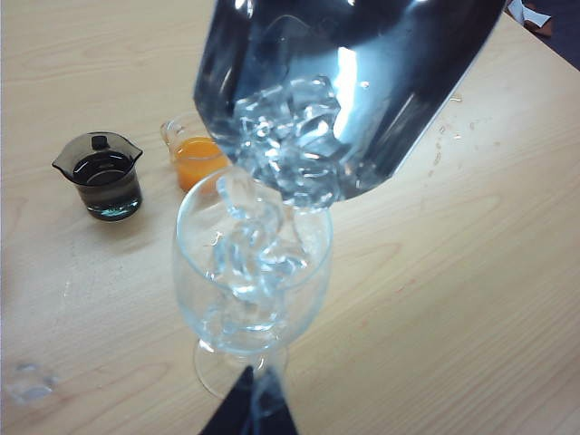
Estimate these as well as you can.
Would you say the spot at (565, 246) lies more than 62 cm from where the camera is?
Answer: No.
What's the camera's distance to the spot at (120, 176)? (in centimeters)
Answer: 35.3
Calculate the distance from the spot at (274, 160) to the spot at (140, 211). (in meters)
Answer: 0.264
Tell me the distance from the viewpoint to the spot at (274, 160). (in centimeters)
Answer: 16.7
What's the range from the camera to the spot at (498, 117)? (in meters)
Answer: 0.547
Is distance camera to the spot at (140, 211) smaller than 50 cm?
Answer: Yes.
